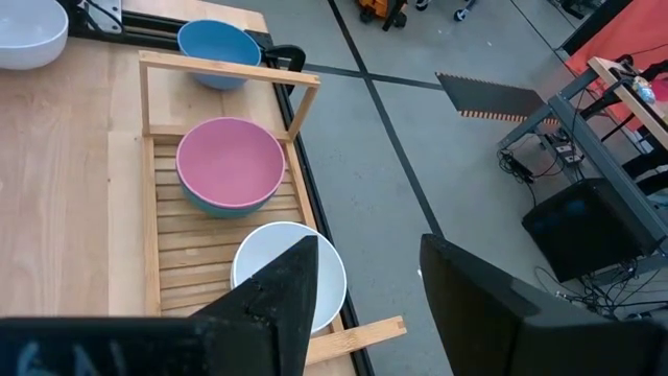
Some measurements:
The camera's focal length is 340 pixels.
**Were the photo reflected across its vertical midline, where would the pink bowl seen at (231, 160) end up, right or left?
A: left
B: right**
B

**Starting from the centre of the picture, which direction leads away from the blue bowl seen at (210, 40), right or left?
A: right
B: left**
A

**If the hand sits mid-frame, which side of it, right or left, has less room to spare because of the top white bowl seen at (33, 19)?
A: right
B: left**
B

